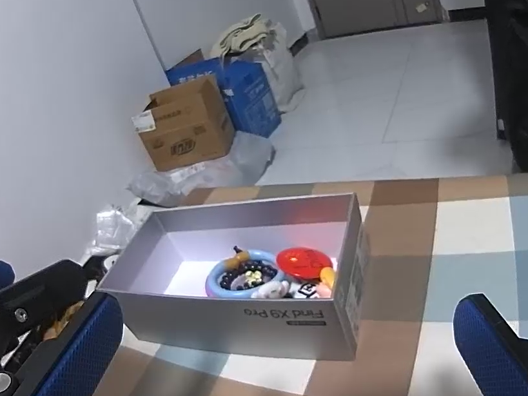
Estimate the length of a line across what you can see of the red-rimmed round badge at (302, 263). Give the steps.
Real size: about 3.7 cm
Edges: (276, 259), (325, 267)
Size in the image = sqrt((325 - 276)^2 + (267 - 259)^2) = 50 px
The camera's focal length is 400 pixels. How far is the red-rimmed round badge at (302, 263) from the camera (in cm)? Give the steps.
Depth = focal length * real size / size in the image = 400 * 3.7 / 50 = 29.6 cm
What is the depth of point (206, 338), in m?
0.255
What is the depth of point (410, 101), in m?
1.449
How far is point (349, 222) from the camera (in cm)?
24.9
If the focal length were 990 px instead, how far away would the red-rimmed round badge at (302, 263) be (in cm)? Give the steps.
Depth = focal length * real size / size in the image = 990 * 3.7 / 50 = 73.3 cm
